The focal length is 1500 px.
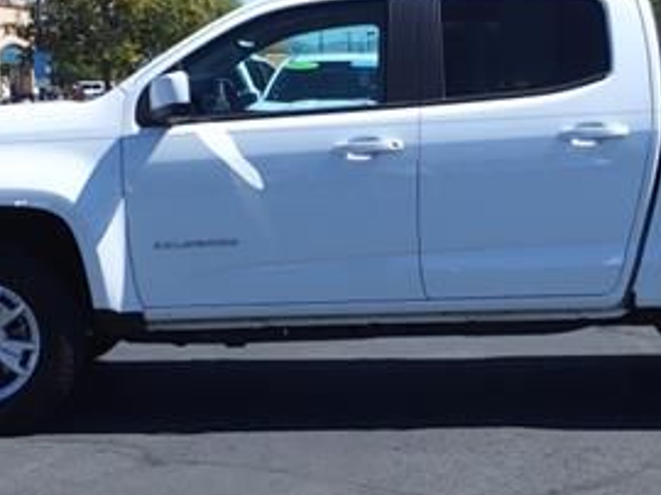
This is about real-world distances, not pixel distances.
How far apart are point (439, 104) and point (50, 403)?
7.57 ft

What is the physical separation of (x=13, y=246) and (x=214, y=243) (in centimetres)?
97

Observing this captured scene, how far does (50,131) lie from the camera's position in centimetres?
705

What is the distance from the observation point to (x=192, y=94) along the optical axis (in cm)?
701

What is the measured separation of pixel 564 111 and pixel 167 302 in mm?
2039

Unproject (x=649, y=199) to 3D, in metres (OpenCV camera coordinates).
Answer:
(1.47, -0.22, 6.82)

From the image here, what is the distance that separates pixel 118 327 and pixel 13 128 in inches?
41.2

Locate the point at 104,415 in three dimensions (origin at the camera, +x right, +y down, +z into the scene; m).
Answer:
(-1.14, 0.84, 7.62)

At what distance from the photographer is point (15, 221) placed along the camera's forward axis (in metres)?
7.17

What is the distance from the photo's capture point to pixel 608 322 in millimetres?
7080

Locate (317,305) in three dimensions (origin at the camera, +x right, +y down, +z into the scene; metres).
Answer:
(-0.06, 0.27, 6.99)

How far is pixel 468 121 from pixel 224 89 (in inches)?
45.8

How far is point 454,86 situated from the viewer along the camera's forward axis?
6998mm

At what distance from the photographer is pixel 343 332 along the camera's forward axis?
7.13 m

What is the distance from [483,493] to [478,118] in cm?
180

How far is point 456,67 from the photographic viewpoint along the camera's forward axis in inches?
276

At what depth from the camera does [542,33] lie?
7.04 meters

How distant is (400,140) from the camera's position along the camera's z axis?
6856 mm
